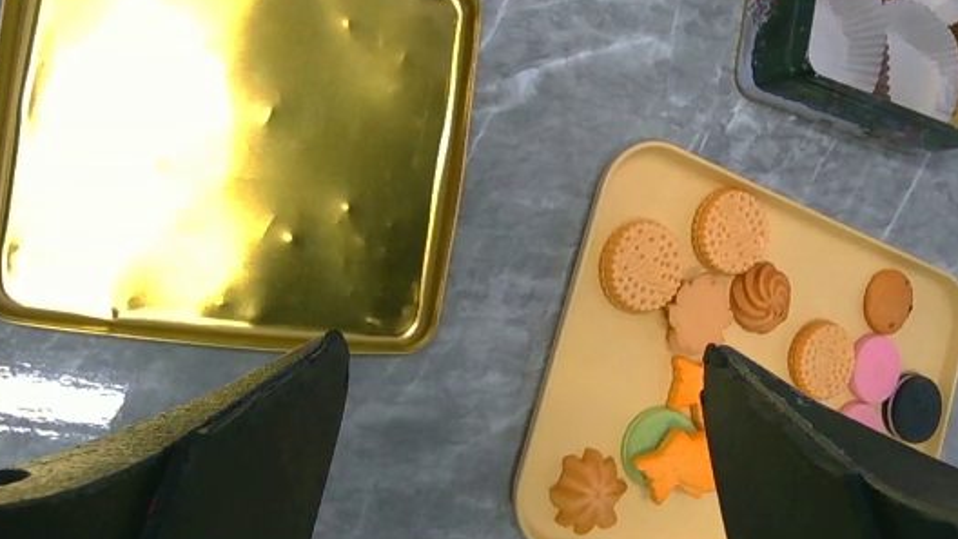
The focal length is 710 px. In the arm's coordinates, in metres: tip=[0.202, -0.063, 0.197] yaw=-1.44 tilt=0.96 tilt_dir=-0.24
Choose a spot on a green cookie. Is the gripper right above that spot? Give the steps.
Green cookie: pixel (655, 421)
Spot straight below the gripper: (346, 304)
Offset right in the picture ≈ 0.162 m
Offset up in the picture ≈ -0.065 m
Picture right, in the arm's axes = (cos(yaw), sin(yaw)) = (cos(-1.44), sin(-1.44)) = (0.130, -0.991)
Picture up, in the arm's axes = (-sin(yaw), cos(yaw)) = (0.991, 0.130)
Move = offset right × picture right + offset up × picture up = 0.162 × (0.130, -0.991) + (-0.065) × (0.991, 0.130) = (-0.043, -0.169) m
New position = tip + move = (0.202, -0.063) + (-0.043, -0.169) = (0.159, -0.232) m
Distance to move = √((-0.043)² + (-0.169)²) = 0.174 m
Lined up (within 0.02 m)? 0.174 ≥ 0.02, so no
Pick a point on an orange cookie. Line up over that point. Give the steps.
Orange cookie: pixel (639, 265)
Spot straight below the gripper: (346, 304)
Offset right in the picture ≈ 0.146 m
Offset up in the picture ≈ 0.019 m
Picture right, in the arm's axes = (cos(yaw), sin(yaw)) = (cos(-1.44), sin(-1.44)) = (0.130, -0.991)
Picture up, in the arm's axes = (-sin(yaw), cos(yaw)) = (0.991, 0.130)
Move = offset right × picture right + offset up × picture up = 0.146 × (0.130, -0.991) + 0.019 × (0.991, 0.130) = (0.038, -0.142) m
New position = tip + move = (0.202, -0.063) + (0.038, -0.142) = (0.240, -0.205) m
Distance to move = √(0.038² + (-0.142)²) = 0.147 m
Lined up before the move (within 0.02 m)? 0.147 ≥ 0.02, so no
